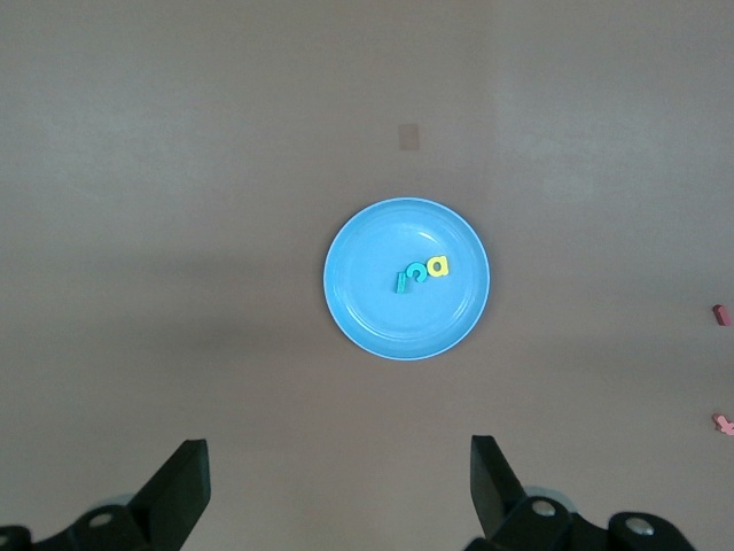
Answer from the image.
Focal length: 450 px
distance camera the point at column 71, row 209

55.1 cm

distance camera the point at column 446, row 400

58.1 cm

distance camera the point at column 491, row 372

57.3 cm

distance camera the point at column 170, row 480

12.1 cm

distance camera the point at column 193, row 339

57.6 cm

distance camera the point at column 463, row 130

52.2 cm

